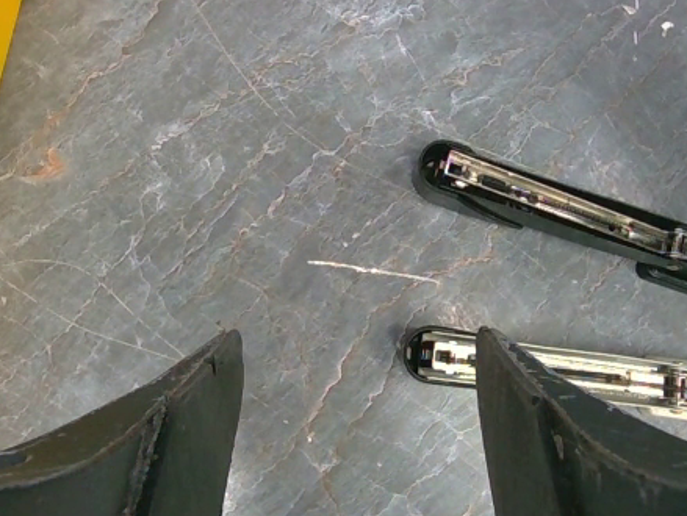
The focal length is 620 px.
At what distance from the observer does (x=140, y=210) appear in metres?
0.304

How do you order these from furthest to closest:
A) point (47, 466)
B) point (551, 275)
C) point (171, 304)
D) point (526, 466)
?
point (551, 275)
point (171, 304)
point (526, 466)
point (47, 466)

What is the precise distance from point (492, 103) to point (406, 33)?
0.061 metres

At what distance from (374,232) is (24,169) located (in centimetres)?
17.3

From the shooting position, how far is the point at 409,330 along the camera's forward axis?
0.313m

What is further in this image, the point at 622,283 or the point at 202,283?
the point at 622,283

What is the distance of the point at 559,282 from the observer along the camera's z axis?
1.073 ft

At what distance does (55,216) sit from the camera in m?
0.299

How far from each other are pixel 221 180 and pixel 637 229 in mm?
213

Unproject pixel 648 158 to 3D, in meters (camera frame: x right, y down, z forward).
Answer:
(0.175, -0.057, 0.344)

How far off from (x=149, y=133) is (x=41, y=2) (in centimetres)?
8.5

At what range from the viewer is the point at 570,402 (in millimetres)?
96

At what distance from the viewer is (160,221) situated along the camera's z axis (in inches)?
12.00

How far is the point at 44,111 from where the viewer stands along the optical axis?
30.4 centimetres

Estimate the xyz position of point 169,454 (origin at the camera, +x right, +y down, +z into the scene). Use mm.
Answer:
(-26, 30, 93)

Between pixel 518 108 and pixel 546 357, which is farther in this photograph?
pixel 518 108

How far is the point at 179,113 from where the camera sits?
0.313 metres

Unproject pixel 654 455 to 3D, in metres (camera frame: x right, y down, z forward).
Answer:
(0.038, 0.024, 0.073)

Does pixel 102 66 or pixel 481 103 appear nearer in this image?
pixel 102 66

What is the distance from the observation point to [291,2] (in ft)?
1.077

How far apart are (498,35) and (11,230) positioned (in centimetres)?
27.2

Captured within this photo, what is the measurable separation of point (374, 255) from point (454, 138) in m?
0.078

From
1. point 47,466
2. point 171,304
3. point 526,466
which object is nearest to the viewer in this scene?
point 47,466
